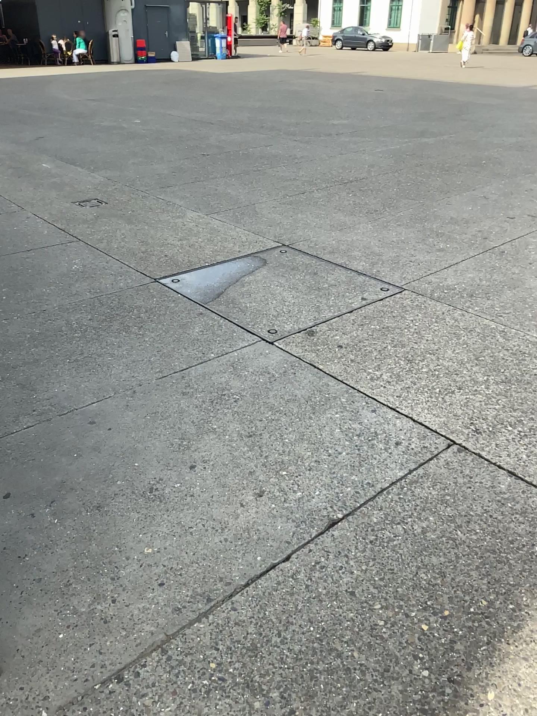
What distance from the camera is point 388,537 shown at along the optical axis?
2.01m

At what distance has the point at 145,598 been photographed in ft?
5.83

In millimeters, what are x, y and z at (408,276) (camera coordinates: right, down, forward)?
(988, -514, 4180)

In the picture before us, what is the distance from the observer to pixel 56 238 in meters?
4.77

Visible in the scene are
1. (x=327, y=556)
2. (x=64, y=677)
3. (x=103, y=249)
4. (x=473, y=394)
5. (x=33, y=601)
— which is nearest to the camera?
(x=64, y=677)

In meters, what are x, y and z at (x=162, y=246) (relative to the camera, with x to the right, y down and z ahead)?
(-0.81, -0.81, 4.62)

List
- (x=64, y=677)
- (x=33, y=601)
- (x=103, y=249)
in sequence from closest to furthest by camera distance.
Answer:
1. (x=64, y=677)
2. (x=33, y=601)
3. (x=103, y=249)

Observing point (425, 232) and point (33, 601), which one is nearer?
point (33, 601)

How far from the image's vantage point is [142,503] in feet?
7.02

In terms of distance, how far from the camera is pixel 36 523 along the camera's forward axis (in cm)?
204

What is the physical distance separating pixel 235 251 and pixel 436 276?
1.49 meters

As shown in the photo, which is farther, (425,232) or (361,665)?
(425,232)

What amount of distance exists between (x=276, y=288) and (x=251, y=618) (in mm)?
2544

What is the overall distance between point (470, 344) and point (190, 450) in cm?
175

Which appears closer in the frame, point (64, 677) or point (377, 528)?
point (64, 677)

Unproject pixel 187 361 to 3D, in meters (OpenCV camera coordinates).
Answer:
(-0.41, 0.05, 3.08)

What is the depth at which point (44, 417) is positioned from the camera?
261 centimetres

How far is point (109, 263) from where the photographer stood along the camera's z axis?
431 centimetres

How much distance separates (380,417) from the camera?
2658 mm

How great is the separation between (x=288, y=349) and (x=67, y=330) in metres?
1.25

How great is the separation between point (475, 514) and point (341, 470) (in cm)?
51

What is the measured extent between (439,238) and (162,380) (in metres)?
2.96

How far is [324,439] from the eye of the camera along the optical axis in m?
2.50
